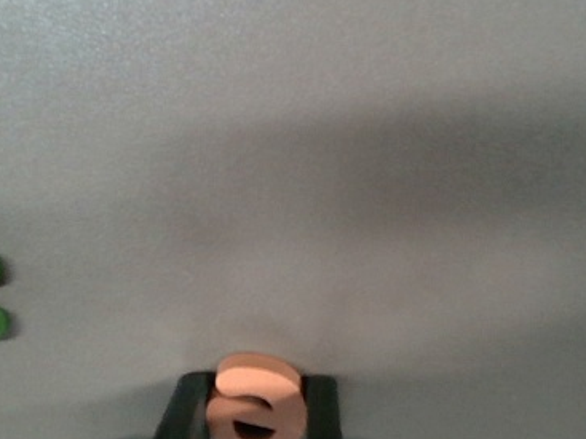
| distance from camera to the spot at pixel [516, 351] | 155 mm |
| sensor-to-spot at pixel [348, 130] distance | 144 mm |
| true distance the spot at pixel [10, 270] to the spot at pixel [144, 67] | 62 mm |
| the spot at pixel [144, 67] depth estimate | 143 mm |
